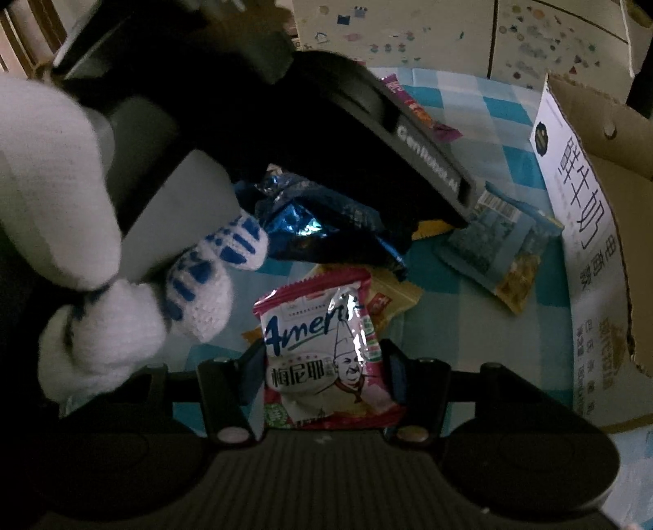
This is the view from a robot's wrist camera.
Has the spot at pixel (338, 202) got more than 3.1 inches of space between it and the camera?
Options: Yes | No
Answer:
Yes
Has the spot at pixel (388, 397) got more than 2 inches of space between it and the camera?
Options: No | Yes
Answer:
Yes
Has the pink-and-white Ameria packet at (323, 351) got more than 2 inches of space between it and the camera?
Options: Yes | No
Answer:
Yes
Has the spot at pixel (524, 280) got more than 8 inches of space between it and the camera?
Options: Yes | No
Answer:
No
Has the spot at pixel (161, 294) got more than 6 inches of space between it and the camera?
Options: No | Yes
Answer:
No
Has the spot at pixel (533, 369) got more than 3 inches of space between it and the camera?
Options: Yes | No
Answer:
Yes
